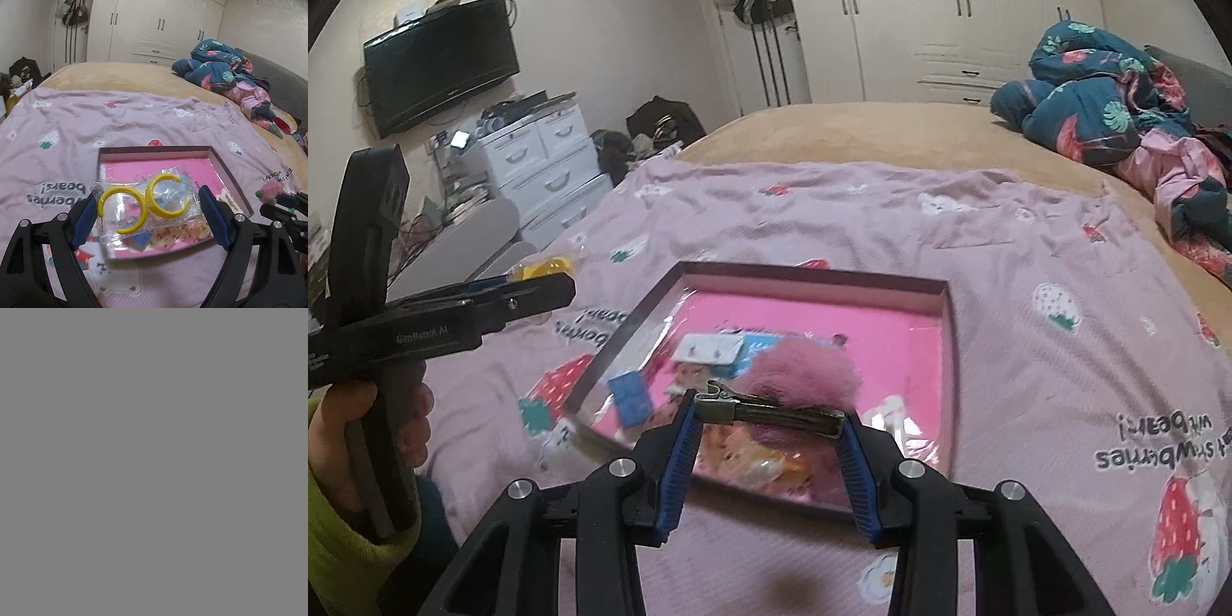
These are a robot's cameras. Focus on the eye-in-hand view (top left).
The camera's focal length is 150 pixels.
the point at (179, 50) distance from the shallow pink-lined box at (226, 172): 106 inches
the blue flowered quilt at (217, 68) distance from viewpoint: 39 inches
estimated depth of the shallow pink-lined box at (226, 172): 13 inches
